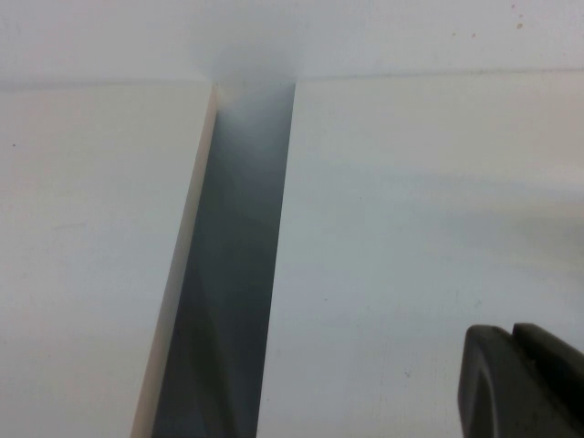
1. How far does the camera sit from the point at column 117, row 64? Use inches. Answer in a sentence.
The camera sees the point at column 117, row 64 at a depth of 23.7 inches.
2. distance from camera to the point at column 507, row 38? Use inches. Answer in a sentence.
The point at column 507, row 38 lies at roughly 21.9 inches from the camera.
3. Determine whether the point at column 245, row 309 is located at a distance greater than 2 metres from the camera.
No
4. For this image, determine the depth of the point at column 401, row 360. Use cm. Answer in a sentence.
From the viewpoint of this photo, the point at column 401, row 360 is 31.7 centimetres away.
